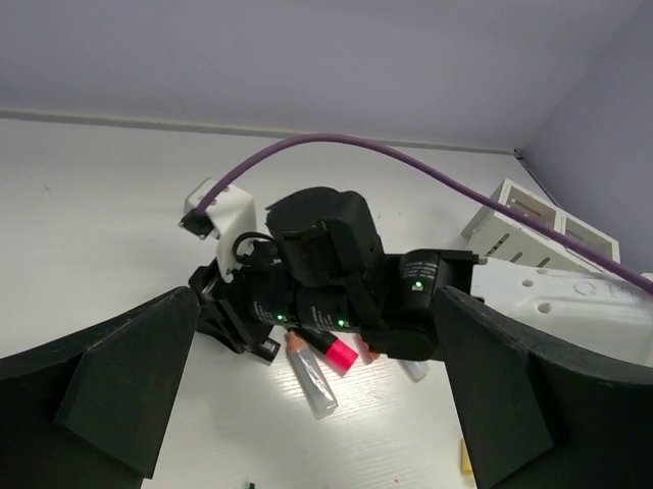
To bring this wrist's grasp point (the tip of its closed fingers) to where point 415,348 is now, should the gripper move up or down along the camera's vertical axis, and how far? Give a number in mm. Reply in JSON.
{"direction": "down", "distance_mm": 53}

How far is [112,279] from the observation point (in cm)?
44.1

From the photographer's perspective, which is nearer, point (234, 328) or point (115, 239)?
point (234, 328)

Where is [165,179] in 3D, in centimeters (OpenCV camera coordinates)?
(-23.0, -9.9, 55.8)

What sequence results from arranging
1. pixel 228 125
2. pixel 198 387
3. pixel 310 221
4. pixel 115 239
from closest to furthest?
pixel 310 221 → pixel 198 387 → pixel 115 239 → pixel 228 125

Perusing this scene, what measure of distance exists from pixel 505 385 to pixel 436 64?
2.466 ft

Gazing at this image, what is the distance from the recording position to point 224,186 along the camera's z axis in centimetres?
31.2

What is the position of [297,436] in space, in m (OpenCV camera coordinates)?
(-0.032, 0.186, 0.397)

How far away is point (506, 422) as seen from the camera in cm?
9.1

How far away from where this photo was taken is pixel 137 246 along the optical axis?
47.7 cm

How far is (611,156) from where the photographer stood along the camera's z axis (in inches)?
31.38

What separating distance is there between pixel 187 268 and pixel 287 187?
21.6 centimetres

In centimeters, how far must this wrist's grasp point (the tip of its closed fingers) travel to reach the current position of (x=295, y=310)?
17.8

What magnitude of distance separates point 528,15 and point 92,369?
2.807 feet

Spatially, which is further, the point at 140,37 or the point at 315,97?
the point at 315,97

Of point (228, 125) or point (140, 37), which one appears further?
point (228, 125)

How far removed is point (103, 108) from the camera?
24.24 inches

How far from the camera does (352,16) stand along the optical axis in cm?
61.5

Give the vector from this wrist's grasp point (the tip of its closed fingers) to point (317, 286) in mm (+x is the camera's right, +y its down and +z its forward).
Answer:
(-3, 11, 145)

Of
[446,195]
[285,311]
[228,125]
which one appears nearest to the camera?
[285,311]

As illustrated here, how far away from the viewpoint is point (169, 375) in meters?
0.127

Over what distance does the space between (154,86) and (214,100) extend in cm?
9.3

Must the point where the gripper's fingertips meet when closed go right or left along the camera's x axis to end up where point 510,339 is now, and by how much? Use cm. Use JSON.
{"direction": "right", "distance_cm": 4.8}

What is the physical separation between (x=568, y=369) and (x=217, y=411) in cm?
37.9

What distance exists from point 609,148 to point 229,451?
88.3 centimetres

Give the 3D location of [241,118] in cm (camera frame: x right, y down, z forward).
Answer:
(-15.5, -23.2, 69.9)

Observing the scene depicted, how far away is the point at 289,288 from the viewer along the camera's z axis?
1.053 ft
